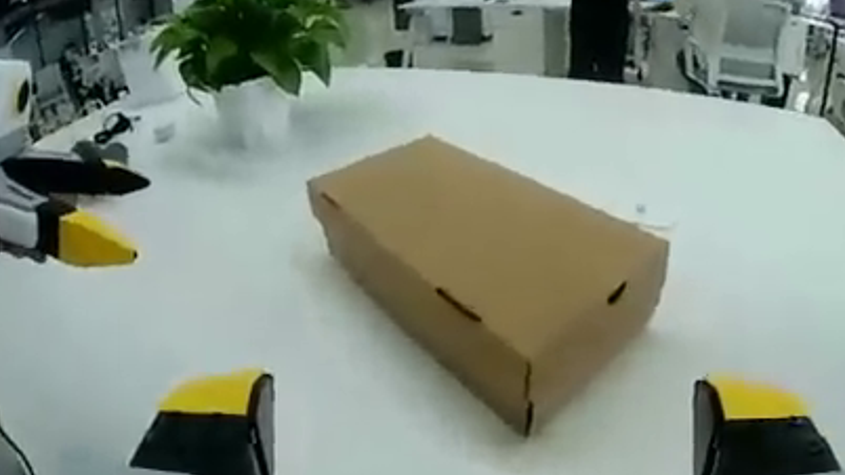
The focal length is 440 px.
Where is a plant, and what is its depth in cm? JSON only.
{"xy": [242, 32], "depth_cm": 62.3}
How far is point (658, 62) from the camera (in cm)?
273.8
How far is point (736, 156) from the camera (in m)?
0.639
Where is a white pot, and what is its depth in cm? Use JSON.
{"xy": [253, 110], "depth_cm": 70.2}
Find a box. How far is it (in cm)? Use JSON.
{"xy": [518, 284], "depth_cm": 26.7}
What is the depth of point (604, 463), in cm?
23.8
